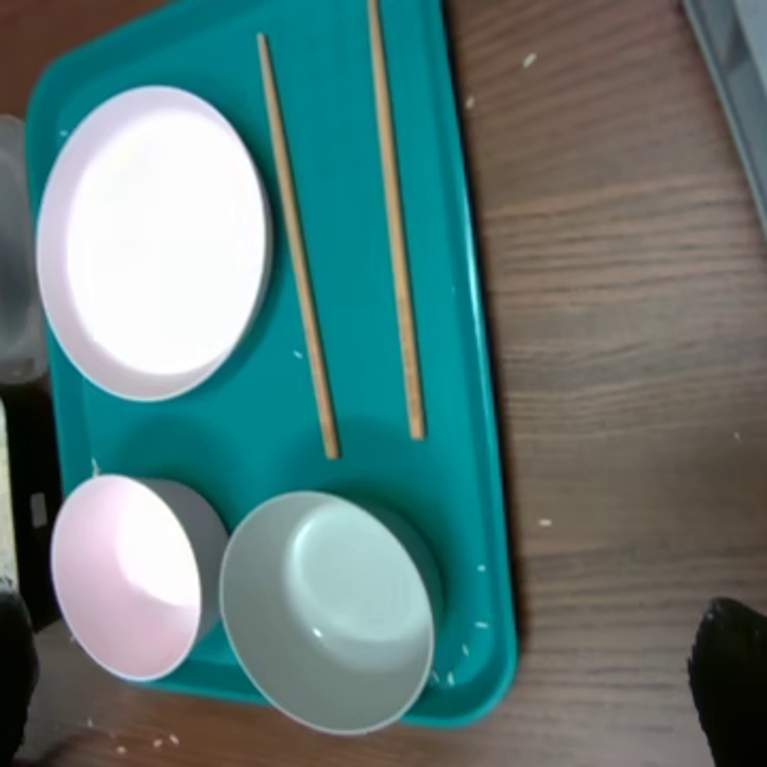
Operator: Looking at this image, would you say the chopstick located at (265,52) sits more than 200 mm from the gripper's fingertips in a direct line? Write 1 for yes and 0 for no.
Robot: 1
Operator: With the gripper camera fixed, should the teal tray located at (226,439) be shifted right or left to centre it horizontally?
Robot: right
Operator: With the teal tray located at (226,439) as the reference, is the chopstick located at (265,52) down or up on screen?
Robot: up
